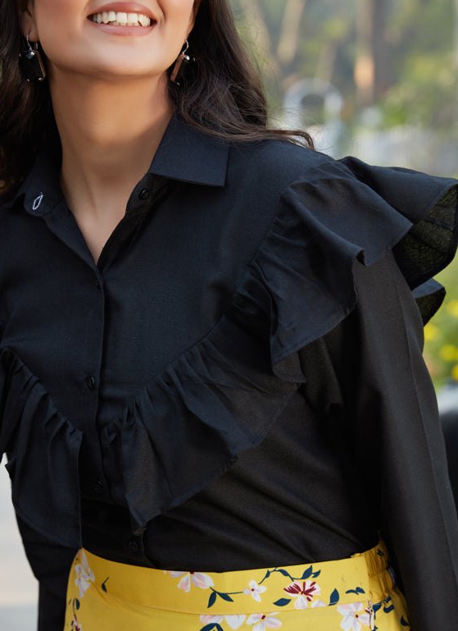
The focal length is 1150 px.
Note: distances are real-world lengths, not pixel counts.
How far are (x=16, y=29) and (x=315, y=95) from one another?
68.0ft

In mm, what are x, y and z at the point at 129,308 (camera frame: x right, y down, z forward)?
(-119, -9, 1377)

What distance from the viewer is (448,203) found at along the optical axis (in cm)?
144

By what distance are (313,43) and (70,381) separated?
31.7 metres

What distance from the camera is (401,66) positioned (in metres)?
31.0

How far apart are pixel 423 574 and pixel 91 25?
2.52ft

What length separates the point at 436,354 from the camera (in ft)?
24.2

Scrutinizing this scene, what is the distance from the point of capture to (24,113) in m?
1.69

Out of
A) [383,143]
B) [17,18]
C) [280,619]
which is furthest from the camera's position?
[383,143]

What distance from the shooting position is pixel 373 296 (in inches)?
52.5

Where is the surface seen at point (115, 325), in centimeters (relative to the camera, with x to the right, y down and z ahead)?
(-14, 1, 138)

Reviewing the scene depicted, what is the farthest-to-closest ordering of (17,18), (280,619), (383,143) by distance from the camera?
1. (383,143)
2. (17,18)
3. (280,619)

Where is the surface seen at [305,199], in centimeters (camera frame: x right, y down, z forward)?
(9, -13, 133)

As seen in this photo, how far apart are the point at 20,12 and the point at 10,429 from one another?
58cm

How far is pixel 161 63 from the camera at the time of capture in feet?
4.69

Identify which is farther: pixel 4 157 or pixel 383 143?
pixel 383 143

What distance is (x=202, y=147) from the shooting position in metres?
1.42

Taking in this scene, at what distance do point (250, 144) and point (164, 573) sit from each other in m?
0.53

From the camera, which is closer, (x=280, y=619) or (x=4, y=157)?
(x=280, y=619)

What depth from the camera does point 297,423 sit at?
1376 mm

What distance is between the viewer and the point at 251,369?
1330 mm

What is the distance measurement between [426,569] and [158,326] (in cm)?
42

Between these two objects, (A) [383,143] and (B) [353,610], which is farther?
(A) [383,143]
